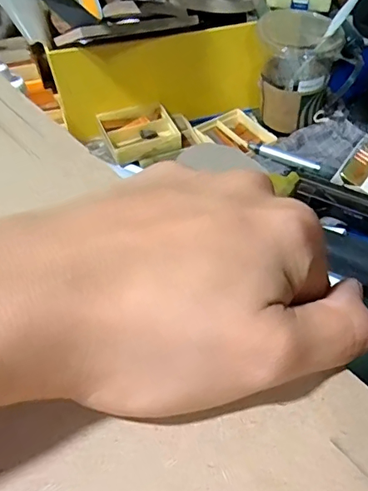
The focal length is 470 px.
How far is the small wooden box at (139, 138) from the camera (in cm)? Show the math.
Opposite edges: (103, 141), (175, 124)
True size ≈ 8.1 cm
Size in the image = √((175 − 103)² + (141 − 124)²) = 74 px
Depth = focal length × true size / size in the image = 470 × 8.1 / 74 = 51.4 cm
